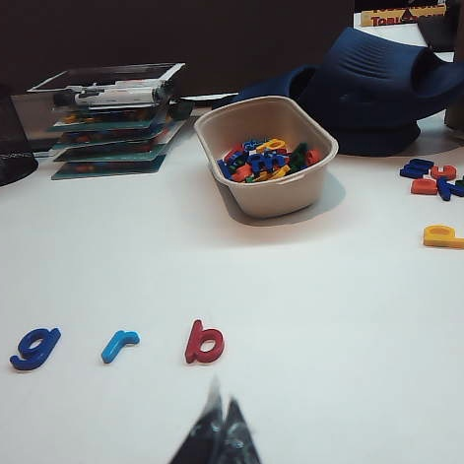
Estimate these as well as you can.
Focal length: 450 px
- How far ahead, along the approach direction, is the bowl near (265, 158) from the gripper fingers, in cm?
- approximately 37.5 cm
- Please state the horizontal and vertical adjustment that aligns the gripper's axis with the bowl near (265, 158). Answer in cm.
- right 0.1 cm / down 9.2 cm
